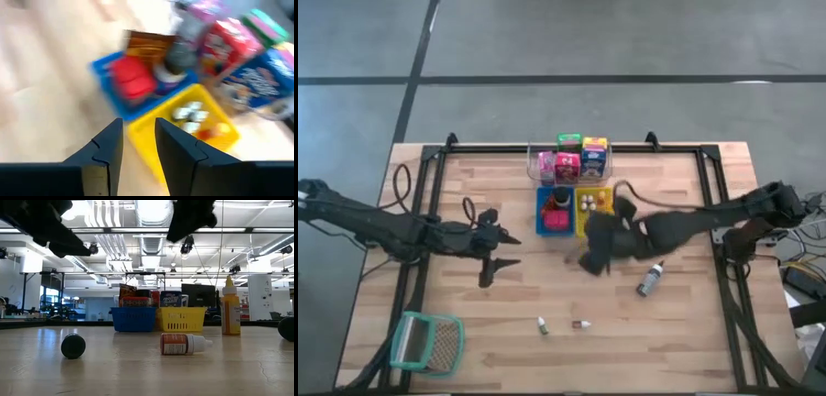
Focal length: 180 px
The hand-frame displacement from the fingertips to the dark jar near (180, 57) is 7 cm right, 2 cm up and 16 cm forward.
